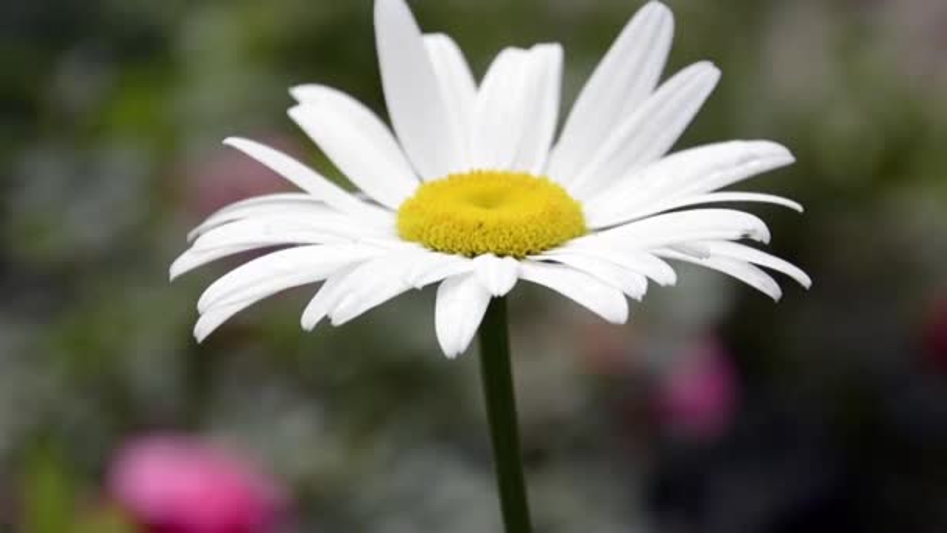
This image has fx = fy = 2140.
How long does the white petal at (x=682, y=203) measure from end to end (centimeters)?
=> 2.5 centimeters.
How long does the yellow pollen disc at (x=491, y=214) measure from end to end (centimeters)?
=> 2.2 centimeters.
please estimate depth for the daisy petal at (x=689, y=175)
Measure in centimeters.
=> 25.4 centimeters.
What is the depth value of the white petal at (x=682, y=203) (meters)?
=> 0.243 meters.
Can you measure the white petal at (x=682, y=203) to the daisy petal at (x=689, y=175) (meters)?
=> 0.011 meters.
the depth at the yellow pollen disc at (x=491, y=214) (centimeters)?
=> 24.8 centimeters.
